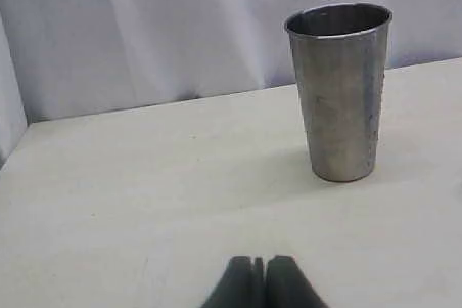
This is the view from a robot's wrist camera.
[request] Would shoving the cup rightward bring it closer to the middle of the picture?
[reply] no
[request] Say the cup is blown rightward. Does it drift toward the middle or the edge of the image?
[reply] the edge
